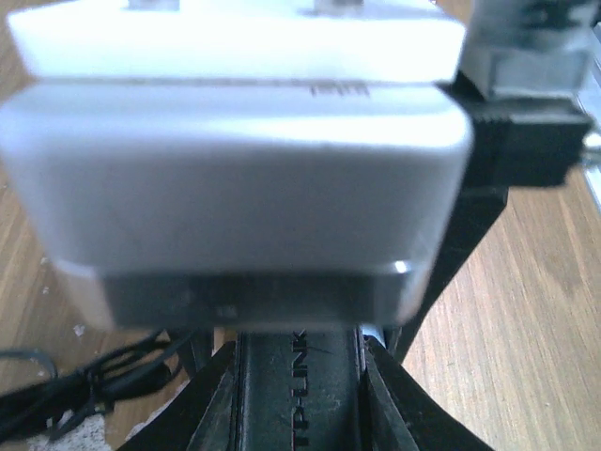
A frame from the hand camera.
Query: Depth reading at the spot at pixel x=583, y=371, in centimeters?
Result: ~15.8 cm
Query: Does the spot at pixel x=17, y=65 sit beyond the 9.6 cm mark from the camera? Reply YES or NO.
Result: YES
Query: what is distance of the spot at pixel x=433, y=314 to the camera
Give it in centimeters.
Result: ~16.5 cm
